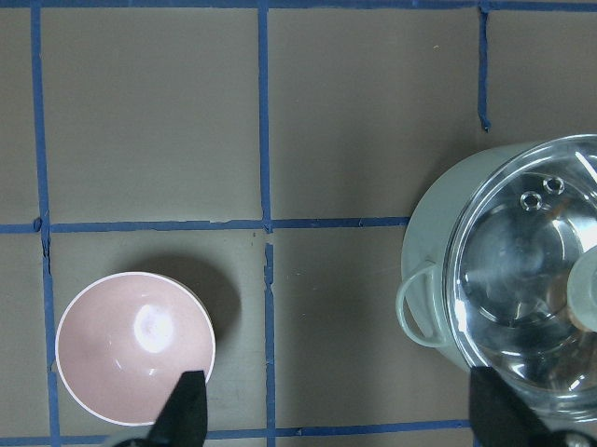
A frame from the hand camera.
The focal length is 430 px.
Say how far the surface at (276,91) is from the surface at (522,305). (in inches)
13.6
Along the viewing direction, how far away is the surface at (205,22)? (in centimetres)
46.5
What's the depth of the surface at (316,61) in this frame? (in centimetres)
47.4
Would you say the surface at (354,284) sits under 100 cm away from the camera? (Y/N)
Y
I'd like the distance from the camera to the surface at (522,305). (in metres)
0.447
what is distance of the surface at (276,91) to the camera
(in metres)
0.474
